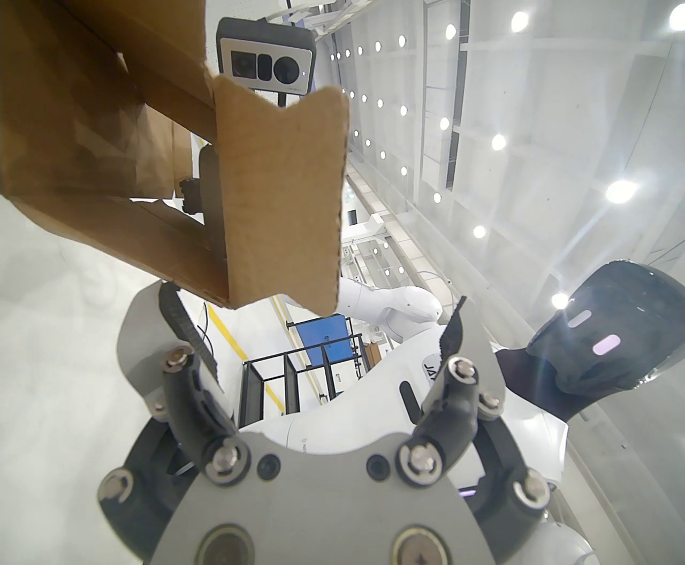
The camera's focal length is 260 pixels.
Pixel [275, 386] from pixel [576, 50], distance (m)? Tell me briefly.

I'd say 4.64 m.

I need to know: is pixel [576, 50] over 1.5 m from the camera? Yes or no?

Yes.

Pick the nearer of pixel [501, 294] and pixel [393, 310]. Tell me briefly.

It looks like pixel [393, 310] is nearer.

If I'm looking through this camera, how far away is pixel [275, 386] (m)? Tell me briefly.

Somewhere near 2.86 m.

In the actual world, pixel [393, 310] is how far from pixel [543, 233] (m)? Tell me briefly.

Estimated: 3.74 m.

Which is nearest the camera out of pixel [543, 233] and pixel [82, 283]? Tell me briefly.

Pixel [82, 283] is the nearer one.

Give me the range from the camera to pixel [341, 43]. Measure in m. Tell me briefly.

Roughly 5.77 m from the viewpoint.

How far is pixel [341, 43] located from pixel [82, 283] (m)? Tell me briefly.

Looks like 7.97 m.

